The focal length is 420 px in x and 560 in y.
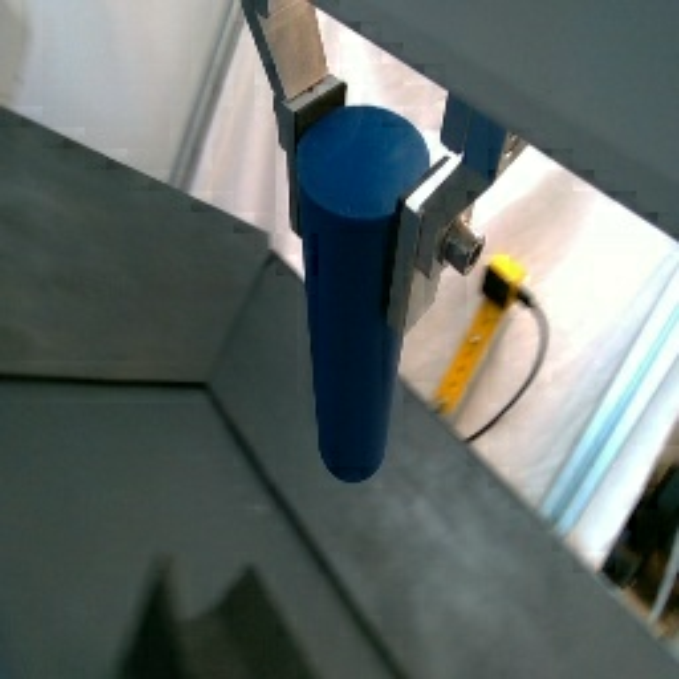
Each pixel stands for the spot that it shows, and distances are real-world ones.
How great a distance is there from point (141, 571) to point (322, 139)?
1.048 feet

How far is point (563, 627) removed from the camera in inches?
16.13

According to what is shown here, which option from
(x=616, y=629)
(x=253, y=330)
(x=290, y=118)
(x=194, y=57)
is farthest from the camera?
(x=194, y=57)

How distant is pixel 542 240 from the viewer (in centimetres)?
57.9

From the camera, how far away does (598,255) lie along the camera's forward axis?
54.3cm

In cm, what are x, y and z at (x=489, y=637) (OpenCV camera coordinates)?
(15.7, 22.1, 40.9)

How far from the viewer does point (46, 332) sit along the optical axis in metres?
0.427

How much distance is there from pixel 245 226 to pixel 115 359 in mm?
275

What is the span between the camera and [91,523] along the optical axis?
0.342m

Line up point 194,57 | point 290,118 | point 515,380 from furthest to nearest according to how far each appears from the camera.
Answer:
point 194,57
point 515,380
point 290,118

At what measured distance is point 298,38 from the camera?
120 millimetres

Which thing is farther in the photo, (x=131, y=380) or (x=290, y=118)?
(x=131, y=380)

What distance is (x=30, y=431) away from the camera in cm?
37.6

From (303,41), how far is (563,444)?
55.1 centimetres

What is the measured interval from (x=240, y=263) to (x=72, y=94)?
0.486 meters

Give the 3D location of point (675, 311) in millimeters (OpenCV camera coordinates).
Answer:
(394, -27, 472)

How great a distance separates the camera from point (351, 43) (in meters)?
0.787

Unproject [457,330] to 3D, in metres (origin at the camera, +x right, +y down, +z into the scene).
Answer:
(0.189, -0.014, 0.623)

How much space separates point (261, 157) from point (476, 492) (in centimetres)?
67.9

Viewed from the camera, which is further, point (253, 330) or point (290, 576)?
point (253, 330)

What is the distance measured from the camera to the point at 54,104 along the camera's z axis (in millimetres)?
803

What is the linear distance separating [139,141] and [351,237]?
0.974 m
